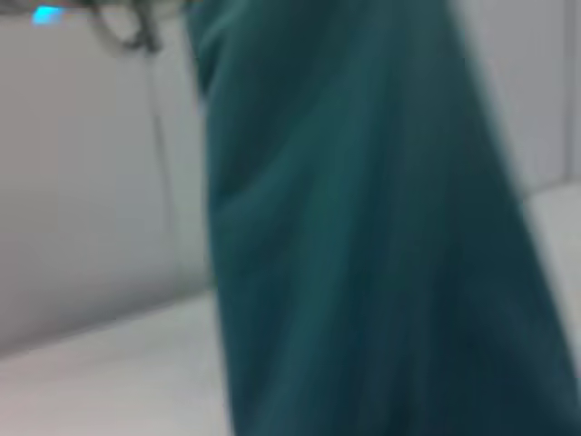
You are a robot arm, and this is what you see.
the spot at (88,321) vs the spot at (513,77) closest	The spot at (88,321)
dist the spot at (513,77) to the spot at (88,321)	32 in
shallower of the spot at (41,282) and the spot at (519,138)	The spot at (41,282)
